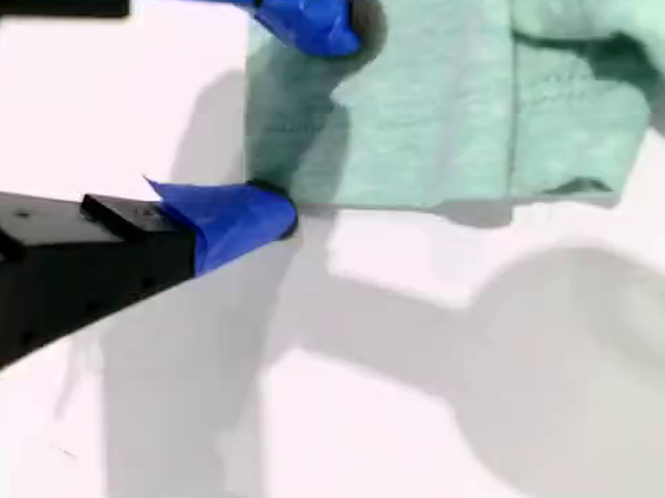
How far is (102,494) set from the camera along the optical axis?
161mm

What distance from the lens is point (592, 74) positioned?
0.086m

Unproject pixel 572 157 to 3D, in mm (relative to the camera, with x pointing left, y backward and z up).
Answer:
(-35, -86, 15)

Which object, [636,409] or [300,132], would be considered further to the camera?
[300,132]

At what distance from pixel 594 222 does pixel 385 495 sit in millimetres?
65

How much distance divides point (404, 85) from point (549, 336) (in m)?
0.052

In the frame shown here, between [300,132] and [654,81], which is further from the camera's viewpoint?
[300,132]

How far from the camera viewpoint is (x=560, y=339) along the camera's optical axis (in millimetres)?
90

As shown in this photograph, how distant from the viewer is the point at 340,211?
11.5 centimetres

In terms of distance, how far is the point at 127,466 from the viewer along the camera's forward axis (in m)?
0.155

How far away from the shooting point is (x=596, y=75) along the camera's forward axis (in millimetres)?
85

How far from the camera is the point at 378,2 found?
0.348 ft

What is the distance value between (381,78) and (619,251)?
0.052 meters

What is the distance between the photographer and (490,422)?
97mm

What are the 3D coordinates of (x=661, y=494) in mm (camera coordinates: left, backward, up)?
(-45, -83, -37)

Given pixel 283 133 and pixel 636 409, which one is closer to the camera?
pixel 636 409

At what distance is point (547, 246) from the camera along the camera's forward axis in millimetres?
91

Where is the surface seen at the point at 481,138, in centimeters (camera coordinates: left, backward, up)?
(-2.3, -9.0, 1.9)

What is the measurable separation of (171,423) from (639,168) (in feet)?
0.382

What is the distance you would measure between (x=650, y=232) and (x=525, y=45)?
0.118 feet
